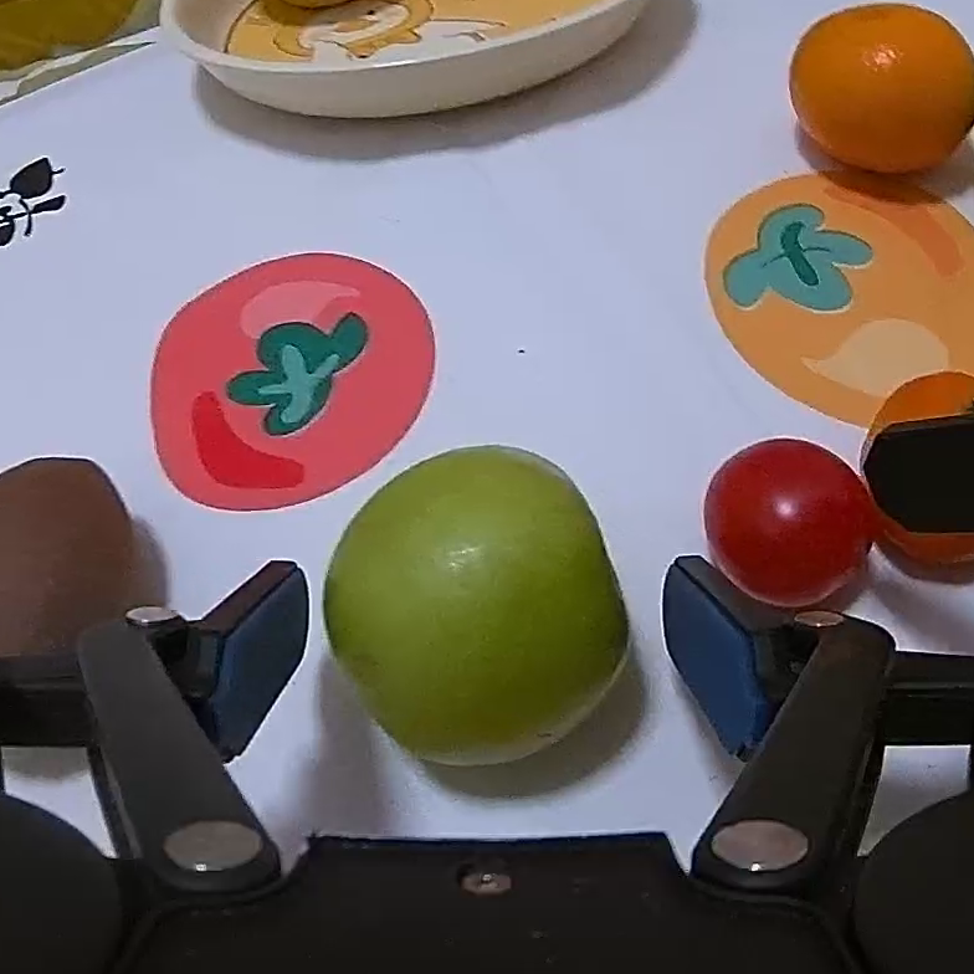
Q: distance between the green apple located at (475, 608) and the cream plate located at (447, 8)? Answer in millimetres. That's roughly 283mm.
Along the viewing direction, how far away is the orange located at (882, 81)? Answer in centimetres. About 23.2cm from the camera.
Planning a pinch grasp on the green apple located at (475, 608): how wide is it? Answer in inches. About 1.7in, judging by the image.
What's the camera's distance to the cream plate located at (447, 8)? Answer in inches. Somewhere near 13.7in.
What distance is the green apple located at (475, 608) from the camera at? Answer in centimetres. Roughly 12.6cm from the viewpoint.
